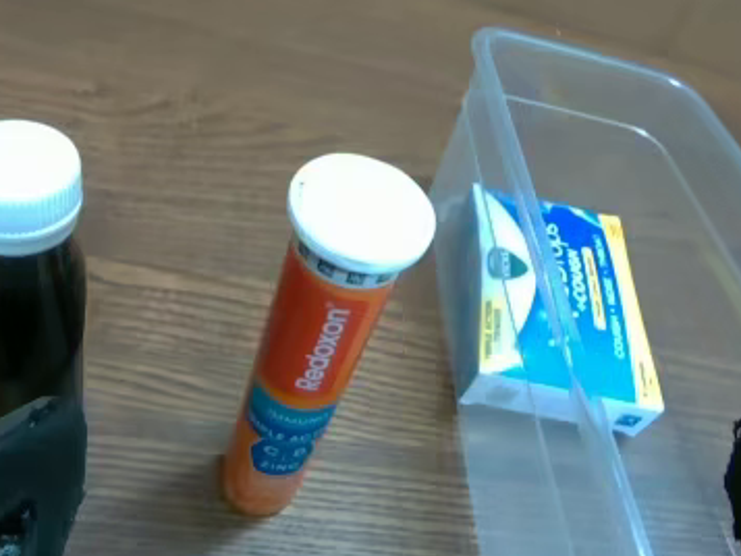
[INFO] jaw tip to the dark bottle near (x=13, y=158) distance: 119 mm
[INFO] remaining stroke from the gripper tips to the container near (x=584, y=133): 275 mm
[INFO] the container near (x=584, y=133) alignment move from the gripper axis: Right: 97 mm, down: 57 mm
